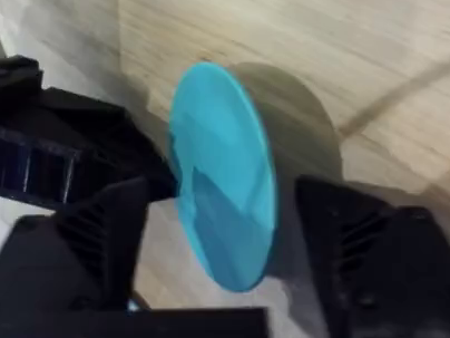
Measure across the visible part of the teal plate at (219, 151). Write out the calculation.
Real span ≈ 10.9 cm
Opposite edges: (208, 63), (240, 290)
Apparent span = sqrt((240 - 208)^2 + (290 - 63)^2) = 229 px
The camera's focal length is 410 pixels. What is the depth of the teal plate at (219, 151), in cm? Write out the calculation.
Depth = focal length * real span / apparent span = 410 * 10.9 / 229 = 19.5 cm
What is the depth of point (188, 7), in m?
0.242
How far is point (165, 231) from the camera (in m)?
0.269
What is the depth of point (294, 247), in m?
0.214
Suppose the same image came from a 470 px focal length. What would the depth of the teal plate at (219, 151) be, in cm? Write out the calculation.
Depth = focal length * real span / apparent span = 470 * 10.9 / 229 = 22.4 cm
